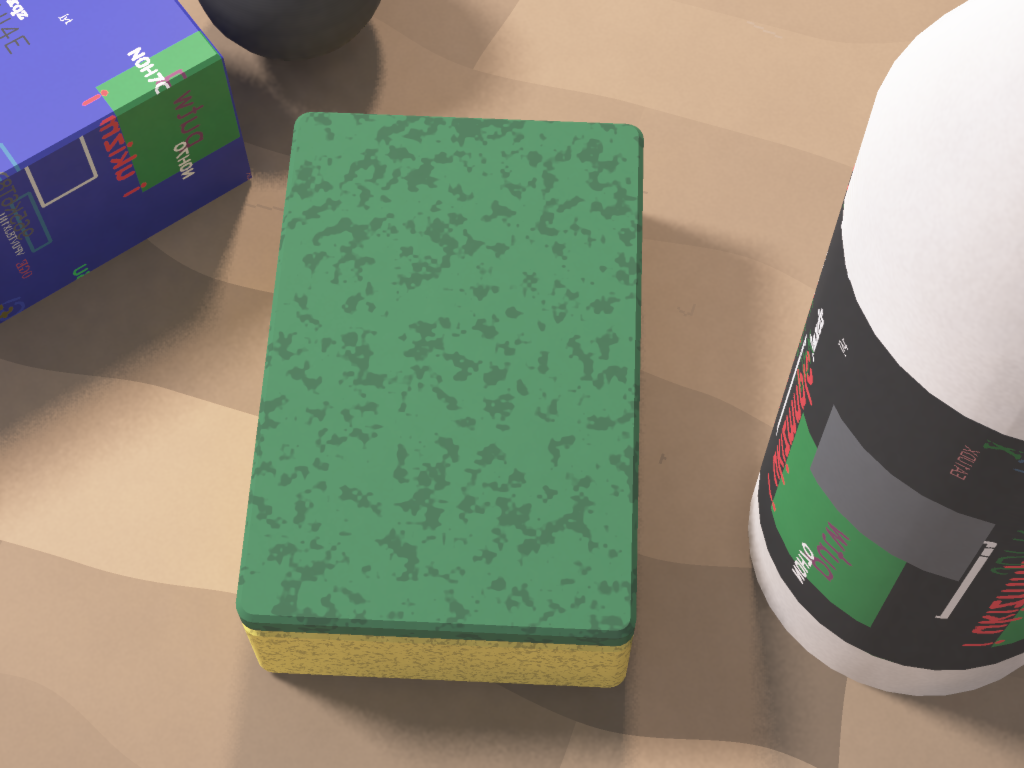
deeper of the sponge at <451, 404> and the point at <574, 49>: The point at <574, 49>.
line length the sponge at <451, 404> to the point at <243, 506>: 49 mm.
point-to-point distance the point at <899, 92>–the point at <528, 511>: 106 mm.
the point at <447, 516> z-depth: 290 mm.
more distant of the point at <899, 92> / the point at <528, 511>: The point at <528, 511>.
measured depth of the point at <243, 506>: 323 mm.
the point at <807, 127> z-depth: 360 mm.
